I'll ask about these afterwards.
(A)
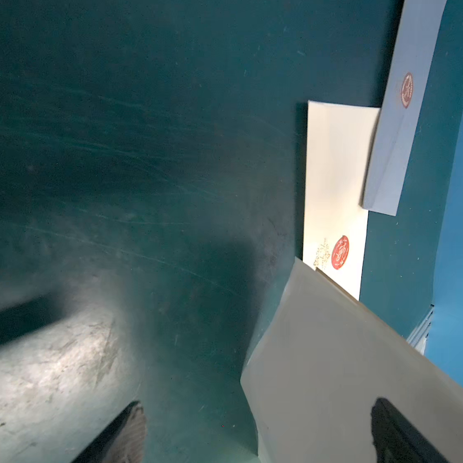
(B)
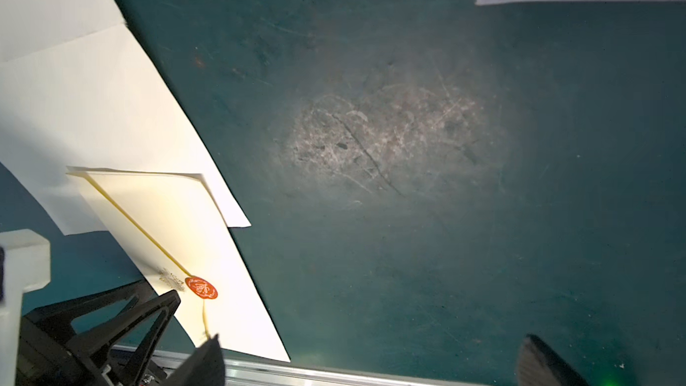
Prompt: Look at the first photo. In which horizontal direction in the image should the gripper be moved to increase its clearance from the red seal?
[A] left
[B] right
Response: [A]

